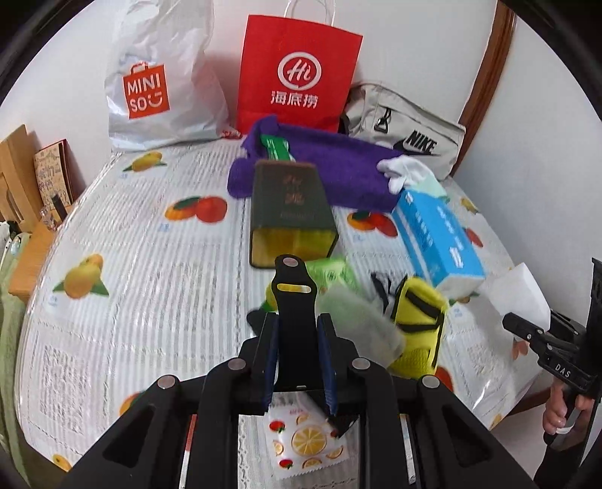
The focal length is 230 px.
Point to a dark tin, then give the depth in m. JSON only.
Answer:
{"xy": [290, 211], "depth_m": 0.206}

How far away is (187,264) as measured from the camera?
222 mm

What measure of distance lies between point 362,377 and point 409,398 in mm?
20

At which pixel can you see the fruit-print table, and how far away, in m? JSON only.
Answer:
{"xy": [132, 286], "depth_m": 0.192}

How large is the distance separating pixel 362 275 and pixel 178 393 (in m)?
0.230

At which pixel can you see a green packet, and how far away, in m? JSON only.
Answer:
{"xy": [331, 273], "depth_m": 0.219}

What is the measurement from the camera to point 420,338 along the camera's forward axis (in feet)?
0.648

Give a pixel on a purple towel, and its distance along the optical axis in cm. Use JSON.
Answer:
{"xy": [339, 169], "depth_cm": 39.3}

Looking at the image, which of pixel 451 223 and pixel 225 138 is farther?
pixel 225 138

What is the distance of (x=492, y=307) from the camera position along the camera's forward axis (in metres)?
0.270

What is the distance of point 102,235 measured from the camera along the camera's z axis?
217 mm

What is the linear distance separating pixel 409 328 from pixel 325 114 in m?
0.444

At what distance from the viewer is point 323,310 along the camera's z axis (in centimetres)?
19.7

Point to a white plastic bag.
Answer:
(158, 79)

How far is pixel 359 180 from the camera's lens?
1.247ft

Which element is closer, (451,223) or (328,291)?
(328,291)

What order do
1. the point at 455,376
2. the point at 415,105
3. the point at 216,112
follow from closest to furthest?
the point at 455,376, the point at 216,112, the point at 415,105

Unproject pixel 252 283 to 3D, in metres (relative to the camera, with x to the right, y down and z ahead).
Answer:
(-0.044, 0.022, 0.226)

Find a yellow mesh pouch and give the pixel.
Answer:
(418, 320)

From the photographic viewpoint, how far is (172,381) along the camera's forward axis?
0.065 metres

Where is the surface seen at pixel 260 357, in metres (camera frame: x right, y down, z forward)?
(-0.014, 0.037, 0.083)

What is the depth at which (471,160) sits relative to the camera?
1.913ft

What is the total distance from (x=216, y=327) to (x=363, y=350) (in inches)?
5.16
